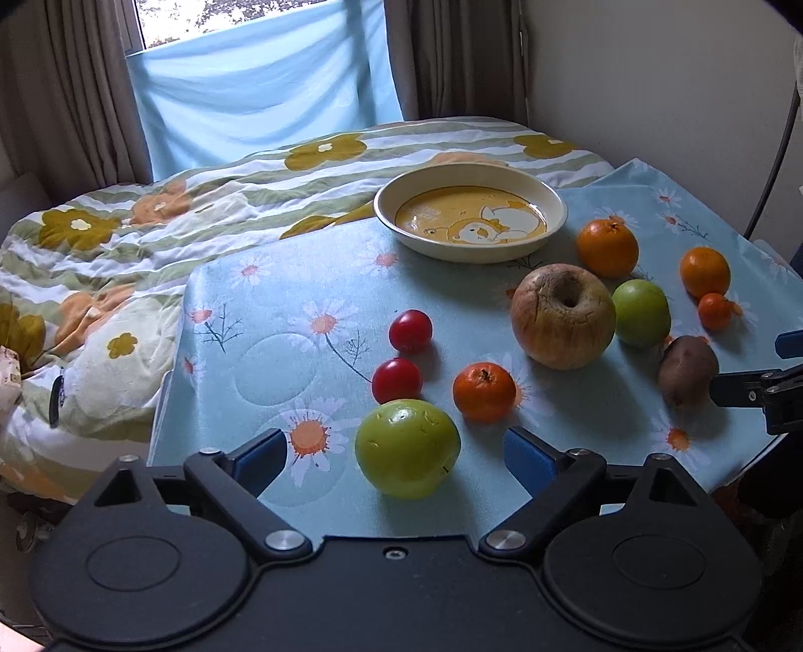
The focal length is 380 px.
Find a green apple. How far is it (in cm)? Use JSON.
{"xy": [408, 442], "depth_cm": 17.7}
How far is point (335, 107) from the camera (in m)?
1.372
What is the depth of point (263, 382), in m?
0.270
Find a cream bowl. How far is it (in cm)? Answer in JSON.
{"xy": [447, 175], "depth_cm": 42.7}
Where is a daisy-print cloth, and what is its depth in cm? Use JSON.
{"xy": [305, 340], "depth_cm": 29.4}
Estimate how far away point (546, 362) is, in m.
0.229
